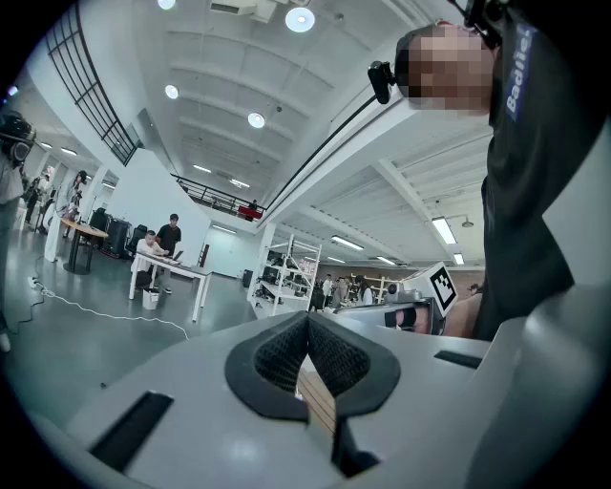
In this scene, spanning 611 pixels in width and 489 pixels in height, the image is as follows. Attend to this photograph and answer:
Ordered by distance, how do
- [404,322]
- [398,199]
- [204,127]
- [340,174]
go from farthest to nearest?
1. [204,127]
2. [398,199]
3. [340,174]
4. [404,322]

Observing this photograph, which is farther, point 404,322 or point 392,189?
point 392,189

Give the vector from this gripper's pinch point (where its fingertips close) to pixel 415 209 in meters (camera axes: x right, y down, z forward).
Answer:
(1.732, -0.575, 1.829)

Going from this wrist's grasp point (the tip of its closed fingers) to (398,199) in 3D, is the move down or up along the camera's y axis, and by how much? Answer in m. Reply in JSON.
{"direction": "up", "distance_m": 0.797}

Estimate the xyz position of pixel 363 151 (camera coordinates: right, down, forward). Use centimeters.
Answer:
(56.2, -89.7, 122.7)

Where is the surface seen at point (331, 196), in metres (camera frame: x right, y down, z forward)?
(0.497, -0.894, 2.688)

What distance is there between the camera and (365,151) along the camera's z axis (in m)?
1.218

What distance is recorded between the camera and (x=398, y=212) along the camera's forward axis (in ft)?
8.353

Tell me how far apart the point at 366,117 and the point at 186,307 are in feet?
12.323

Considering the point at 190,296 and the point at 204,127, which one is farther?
the point at 204,127

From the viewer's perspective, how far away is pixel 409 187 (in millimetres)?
1711

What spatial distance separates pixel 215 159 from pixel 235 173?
1.464 metres

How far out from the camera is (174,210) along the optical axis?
3.587 metres

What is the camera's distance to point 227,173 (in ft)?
25.929

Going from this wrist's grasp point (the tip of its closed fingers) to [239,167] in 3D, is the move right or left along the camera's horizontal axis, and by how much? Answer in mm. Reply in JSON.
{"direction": "left", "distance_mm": 3822}

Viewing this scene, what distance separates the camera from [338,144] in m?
1.510

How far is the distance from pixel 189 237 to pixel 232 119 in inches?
190.10

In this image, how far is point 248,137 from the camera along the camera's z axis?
5.203 metres

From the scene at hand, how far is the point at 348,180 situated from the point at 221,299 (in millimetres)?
3893

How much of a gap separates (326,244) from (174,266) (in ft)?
15.905

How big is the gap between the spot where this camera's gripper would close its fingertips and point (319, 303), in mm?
3803

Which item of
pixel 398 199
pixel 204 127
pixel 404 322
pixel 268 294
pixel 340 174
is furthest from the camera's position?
pixel 204 127

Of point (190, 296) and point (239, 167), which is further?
point (239, 167)

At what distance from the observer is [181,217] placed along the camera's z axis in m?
3.724

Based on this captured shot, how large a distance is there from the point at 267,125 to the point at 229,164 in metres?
3.865

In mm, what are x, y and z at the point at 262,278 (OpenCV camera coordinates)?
(-1140, 934, 3595)

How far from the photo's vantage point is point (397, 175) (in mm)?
1560
